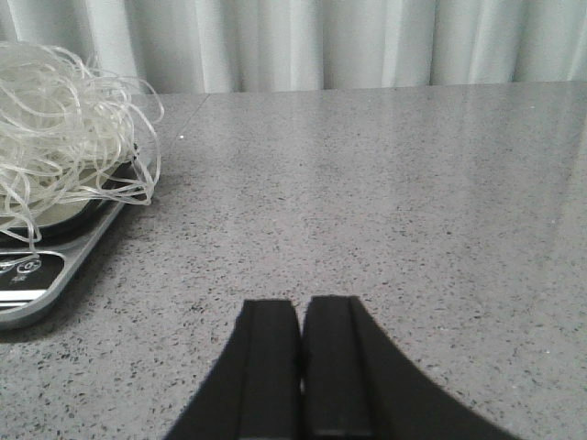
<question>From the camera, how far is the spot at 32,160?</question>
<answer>Depth: 30.1 cm.</answer>
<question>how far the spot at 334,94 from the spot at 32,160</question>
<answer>Somewhere around 44.3 cm.</answer>
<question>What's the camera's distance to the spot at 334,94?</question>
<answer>Depth: 65.3 cm.</answer>
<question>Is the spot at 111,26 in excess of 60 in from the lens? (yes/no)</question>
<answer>no</answer>
